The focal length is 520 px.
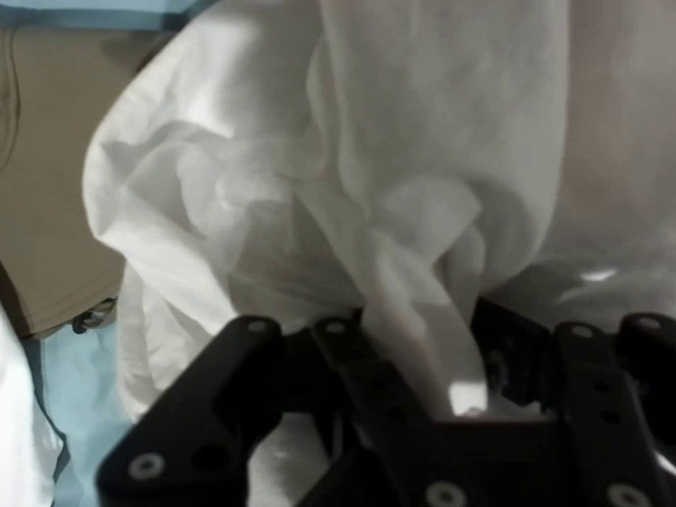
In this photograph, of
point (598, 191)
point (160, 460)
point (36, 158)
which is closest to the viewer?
point (160, 460)

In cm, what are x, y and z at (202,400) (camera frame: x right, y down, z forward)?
(-2.6, 2.8, 9.8)

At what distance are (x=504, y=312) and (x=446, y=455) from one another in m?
0.071

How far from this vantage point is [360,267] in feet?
0.441

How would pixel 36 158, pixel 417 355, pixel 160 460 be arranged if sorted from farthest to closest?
pixel 36 158 → pixel 417 355 → pixel 160 460

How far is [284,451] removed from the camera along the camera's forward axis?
123 millimetres

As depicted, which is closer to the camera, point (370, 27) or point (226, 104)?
point (370, 27)

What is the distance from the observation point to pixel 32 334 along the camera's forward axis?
11.04 inches

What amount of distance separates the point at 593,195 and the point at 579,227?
0.010m

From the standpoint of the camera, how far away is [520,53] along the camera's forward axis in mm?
138

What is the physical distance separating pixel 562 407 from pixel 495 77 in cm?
8.7

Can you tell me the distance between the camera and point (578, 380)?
99 millimetres

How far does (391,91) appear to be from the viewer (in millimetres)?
141

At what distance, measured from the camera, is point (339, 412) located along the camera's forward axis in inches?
3.98

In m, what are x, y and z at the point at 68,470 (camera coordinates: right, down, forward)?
(-0.179, 0.145, 0.338)

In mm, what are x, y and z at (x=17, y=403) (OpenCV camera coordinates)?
(-184, 86, 290)

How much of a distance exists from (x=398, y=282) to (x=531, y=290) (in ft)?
0.165

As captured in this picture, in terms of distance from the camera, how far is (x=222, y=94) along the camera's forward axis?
164 millimetres

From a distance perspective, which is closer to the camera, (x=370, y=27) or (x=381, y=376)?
(x=381, y=376)

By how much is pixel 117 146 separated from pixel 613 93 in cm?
14.9

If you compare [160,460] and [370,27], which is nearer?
[160,460]

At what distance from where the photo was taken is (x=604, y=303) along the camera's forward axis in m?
0.152
